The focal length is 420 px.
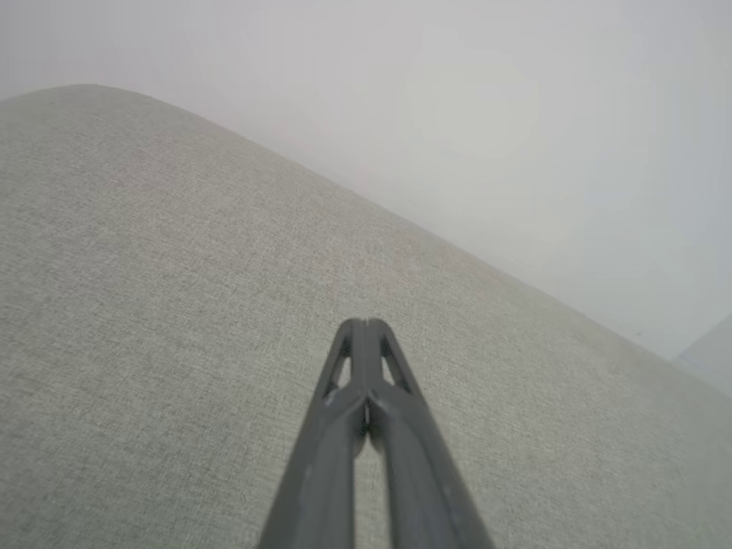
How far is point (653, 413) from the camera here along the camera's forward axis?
0.365 m

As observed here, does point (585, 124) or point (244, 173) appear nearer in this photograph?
point (244, 173)

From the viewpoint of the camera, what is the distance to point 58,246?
0.224m

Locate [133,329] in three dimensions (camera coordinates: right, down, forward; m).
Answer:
(-0.115, 0.027, 0.205)

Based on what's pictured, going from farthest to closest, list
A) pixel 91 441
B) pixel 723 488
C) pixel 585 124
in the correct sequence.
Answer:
pixel 585 124 > pixel 723 488 > pixel 91 441

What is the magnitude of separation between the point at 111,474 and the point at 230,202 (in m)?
0.218

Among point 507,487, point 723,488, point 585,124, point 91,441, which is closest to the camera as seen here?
point 91,441

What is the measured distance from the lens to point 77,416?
169mm

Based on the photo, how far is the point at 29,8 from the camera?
21.05 inches

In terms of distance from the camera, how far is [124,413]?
6.96 inches

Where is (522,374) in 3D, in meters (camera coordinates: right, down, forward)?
(0.119, 0.077, 0.319)

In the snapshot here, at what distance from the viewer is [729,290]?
701mm

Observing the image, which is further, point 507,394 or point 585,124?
point 585,124

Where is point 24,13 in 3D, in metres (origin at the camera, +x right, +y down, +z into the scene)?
(-0.468, -0.358, 0.538)

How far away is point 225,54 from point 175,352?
1.627 ft

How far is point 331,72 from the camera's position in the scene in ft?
1.835

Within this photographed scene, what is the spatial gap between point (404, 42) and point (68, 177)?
1.404 ft

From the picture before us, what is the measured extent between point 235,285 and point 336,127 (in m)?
0.410

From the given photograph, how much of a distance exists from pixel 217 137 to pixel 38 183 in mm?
203

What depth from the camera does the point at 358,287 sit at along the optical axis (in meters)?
0.312

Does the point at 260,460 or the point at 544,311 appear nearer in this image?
the point at 260,460

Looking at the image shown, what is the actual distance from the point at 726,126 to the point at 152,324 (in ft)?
2.397

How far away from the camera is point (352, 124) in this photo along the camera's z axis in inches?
23.48
